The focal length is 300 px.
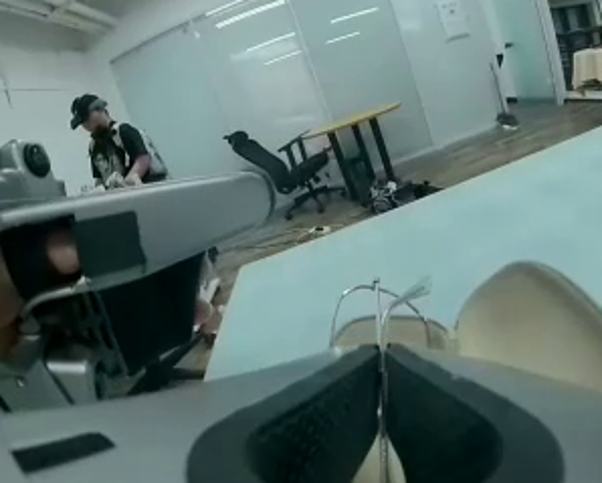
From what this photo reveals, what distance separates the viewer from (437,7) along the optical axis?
8.171ft

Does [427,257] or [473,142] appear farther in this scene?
[473,142]

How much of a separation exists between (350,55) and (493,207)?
3.128 meters

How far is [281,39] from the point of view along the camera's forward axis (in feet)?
9.130

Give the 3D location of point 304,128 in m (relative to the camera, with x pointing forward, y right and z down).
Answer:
(3.139, 0.000, -1.199)

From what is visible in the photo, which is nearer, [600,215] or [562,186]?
[600,215]

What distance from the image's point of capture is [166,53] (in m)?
2.903

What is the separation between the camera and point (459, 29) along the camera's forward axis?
2564 mm

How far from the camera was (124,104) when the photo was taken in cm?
313.2

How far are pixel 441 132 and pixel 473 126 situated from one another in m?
0.434

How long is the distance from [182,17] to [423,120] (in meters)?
2.858

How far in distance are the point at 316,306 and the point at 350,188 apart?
2575 mm

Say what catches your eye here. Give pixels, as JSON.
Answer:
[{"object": "thin wire-frame glasses", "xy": [376, 292]}]

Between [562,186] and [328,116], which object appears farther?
[328,116]

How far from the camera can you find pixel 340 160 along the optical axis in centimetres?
265.7

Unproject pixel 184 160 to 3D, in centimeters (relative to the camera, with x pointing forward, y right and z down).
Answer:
(334.2, -130.9, -85.9)

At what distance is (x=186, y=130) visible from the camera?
10.542 ft

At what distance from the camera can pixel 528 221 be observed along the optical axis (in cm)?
26.0
